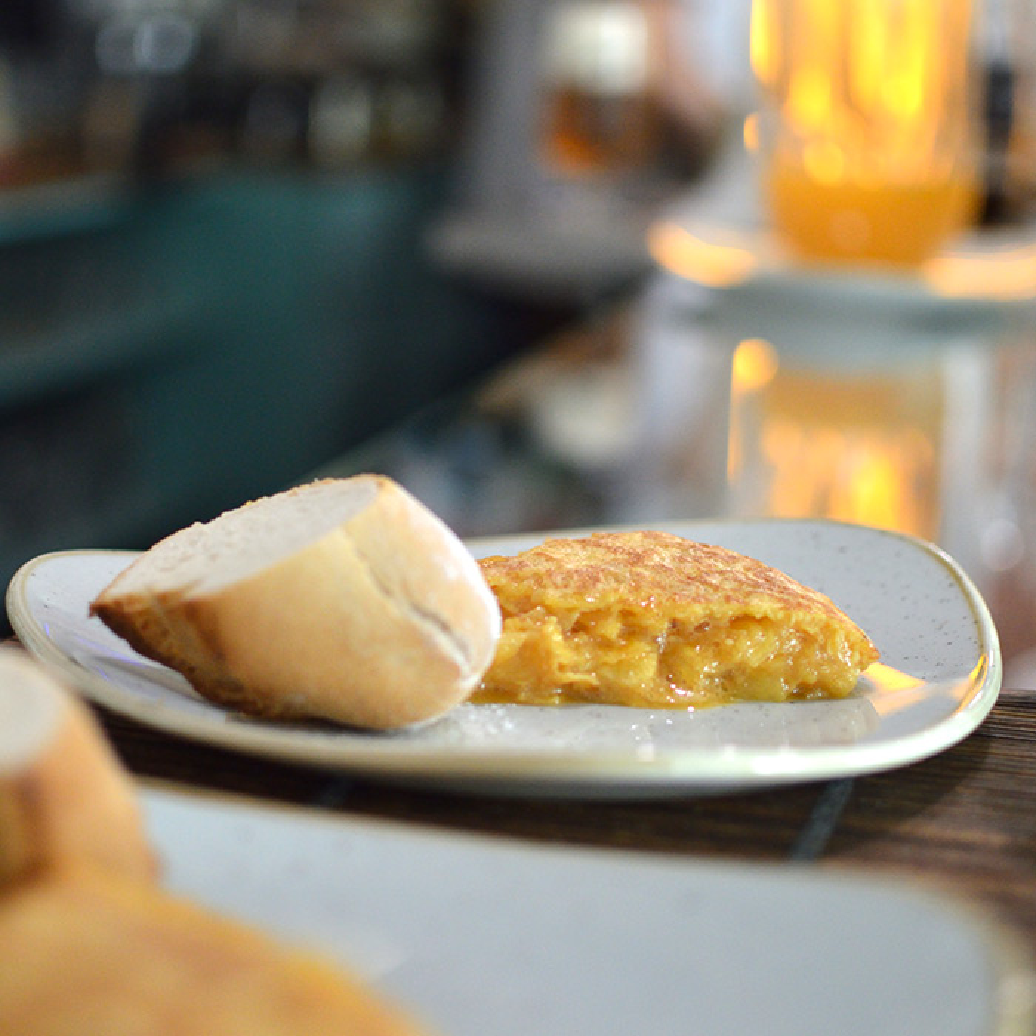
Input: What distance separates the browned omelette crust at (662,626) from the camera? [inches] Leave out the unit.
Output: 19.1
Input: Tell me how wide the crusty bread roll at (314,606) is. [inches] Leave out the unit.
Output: 1.9
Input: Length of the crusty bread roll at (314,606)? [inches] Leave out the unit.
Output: 3.3
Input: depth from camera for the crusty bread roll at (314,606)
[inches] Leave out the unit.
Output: 16.9
